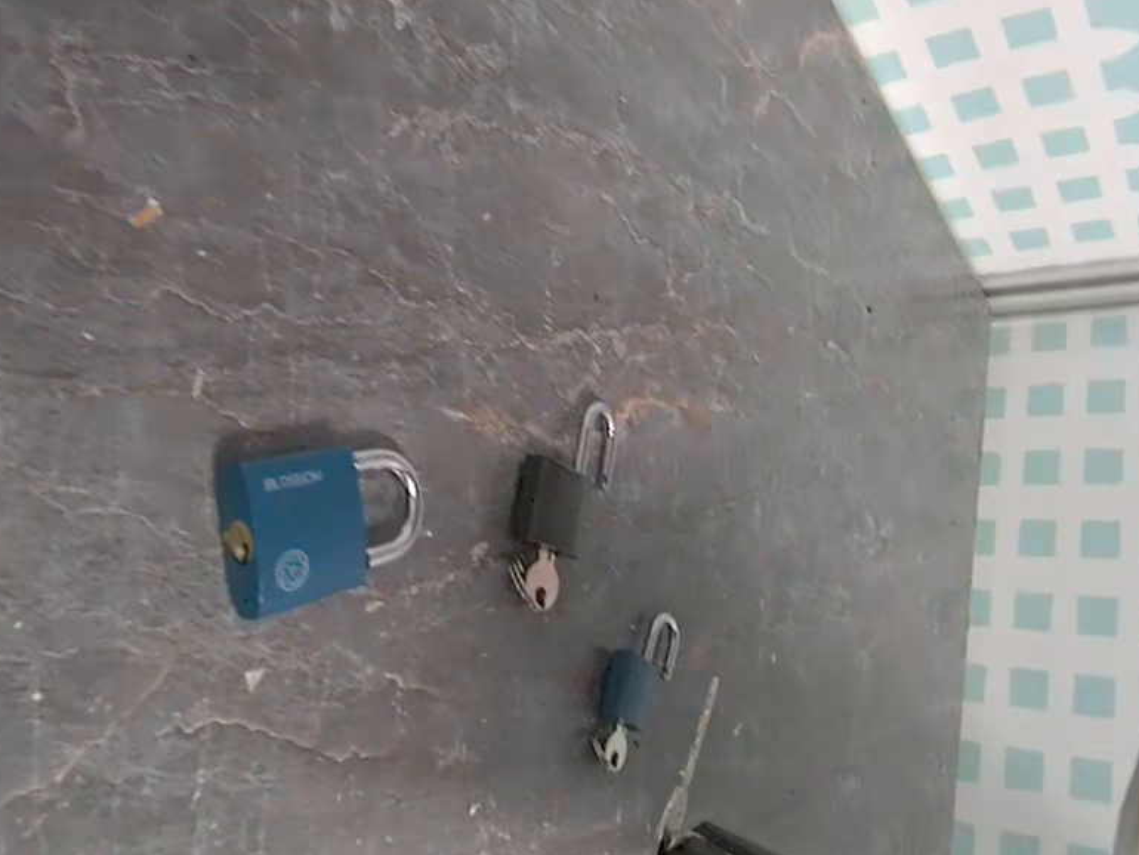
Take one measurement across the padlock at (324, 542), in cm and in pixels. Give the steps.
True span ≈ 3.6 cm
Edges: (311, 452), (332, 595)
Apparent span = √((332 - 311)² + (595 - 452)²) = 145 px
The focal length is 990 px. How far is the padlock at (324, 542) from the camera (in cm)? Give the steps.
Depth = focal length × true span / apparent span = 990 × 3.6 / 145 = 24.6 cm
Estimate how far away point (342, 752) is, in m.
0.283
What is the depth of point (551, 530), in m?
0.347
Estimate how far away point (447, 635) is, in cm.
31.8
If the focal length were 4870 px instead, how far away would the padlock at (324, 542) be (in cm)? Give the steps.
Depth = focal length × true span / apparent span = 4870 × 3.6 / 145 = 120.9 cm
